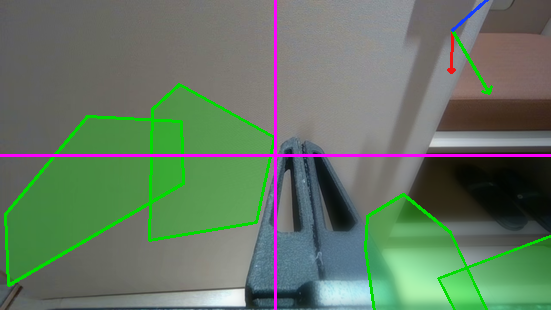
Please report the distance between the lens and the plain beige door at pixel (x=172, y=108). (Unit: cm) 42.0 cm
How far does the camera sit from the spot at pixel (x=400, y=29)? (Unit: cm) 35.3 cm
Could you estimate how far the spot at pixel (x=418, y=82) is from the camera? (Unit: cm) 40.0 cm
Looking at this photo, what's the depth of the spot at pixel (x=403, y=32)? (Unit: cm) 35.4 cm
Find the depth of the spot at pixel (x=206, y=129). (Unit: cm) 44.6 cm
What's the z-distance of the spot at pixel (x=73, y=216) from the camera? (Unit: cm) 58.0 cm
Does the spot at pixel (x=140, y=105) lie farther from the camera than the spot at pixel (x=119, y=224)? No
